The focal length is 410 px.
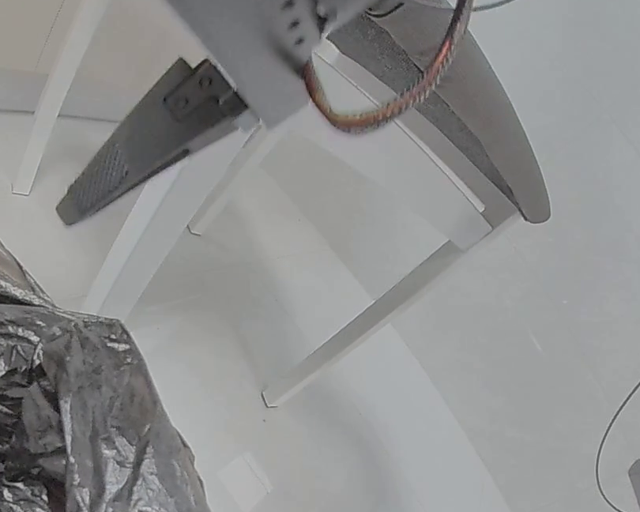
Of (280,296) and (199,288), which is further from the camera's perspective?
(280,296)

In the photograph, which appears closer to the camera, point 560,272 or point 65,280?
point 65,280

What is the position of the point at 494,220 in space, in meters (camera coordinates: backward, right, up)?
(-0.438, 0.179, 0.042)

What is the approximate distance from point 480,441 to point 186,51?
4.047 feet

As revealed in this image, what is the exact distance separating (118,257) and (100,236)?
1.256 feet

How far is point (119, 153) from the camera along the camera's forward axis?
129 millimetres

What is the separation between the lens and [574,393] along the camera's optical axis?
101.8cm

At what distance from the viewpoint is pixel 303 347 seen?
2.557 feet

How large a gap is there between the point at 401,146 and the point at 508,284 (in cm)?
91.8

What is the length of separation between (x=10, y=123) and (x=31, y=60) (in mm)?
127

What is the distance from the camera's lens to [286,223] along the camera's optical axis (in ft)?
3.688

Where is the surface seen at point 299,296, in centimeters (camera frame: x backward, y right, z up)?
(-90.0, -4.4, -8.6)

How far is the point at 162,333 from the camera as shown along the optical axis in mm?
542

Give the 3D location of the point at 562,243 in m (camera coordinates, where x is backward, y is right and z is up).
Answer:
(-1.037, 0.613, 0.062)

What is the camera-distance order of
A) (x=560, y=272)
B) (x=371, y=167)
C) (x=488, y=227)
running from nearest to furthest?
1. (x=371, y=167)
2. (x=488, y=227)
3. (x=560, y=272)

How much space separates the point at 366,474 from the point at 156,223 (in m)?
0.616

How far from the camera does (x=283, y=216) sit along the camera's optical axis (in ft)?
3.752

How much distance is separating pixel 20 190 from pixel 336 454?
65.8cm

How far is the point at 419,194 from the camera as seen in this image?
34.8 centimetres

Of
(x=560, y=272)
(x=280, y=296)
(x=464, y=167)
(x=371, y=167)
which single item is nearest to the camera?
(x=371, y=167)

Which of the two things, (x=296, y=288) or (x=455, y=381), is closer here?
(x=296, y=288)

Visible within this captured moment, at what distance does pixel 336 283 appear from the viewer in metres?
1.085

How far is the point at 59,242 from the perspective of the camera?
1.676 ft
